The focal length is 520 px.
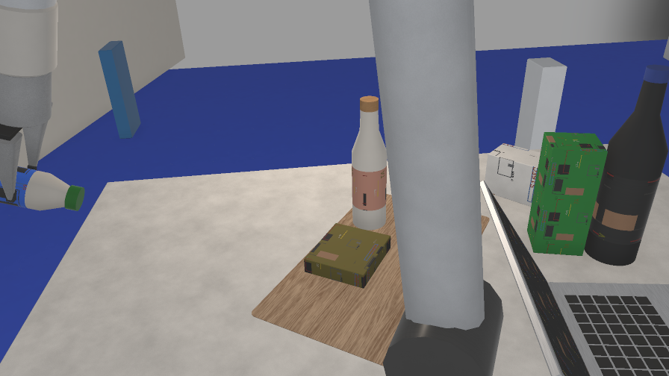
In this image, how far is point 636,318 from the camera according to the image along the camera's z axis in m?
0.685

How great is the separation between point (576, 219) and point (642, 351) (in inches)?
8.77

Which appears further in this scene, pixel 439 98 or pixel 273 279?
pixel 273 279

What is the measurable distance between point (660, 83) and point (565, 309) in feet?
1.075

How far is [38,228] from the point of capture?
2544 mm

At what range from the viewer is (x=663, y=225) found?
2.944ft

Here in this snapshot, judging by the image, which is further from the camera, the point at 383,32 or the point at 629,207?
the point at 629,207

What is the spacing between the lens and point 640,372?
0.606m

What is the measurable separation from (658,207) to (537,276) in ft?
1.520

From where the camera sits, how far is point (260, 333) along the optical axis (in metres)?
0.700

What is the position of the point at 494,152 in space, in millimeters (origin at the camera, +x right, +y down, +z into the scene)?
(306, -68, 988)

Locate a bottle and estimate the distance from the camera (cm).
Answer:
(630, 177), 73.5 cm

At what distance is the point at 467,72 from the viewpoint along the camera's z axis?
1.126ft

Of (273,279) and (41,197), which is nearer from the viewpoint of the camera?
(41,197)

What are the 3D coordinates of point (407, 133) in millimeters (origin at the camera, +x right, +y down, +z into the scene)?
(50, -38, 358)

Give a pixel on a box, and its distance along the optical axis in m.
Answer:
[348,255], 0.805 m

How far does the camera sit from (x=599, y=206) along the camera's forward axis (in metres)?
0.788

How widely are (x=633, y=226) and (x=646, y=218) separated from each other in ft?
0.084

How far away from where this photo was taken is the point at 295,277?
803 mm
